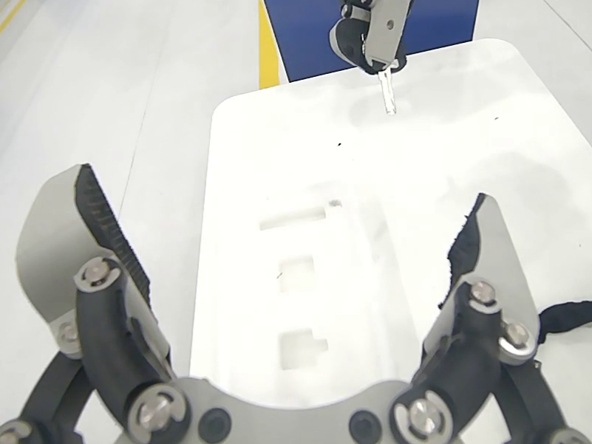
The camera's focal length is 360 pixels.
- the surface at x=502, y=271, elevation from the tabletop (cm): 36.0
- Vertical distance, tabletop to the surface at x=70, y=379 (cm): 38.5
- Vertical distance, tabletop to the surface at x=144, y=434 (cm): 39.8
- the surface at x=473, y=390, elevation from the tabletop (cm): 37.6
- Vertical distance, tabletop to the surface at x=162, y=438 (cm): 39.7
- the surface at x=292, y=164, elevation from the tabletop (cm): 0.0
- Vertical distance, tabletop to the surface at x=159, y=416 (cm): 39.7
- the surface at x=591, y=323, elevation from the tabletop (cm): 0.0
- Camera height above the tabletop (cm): 45.9
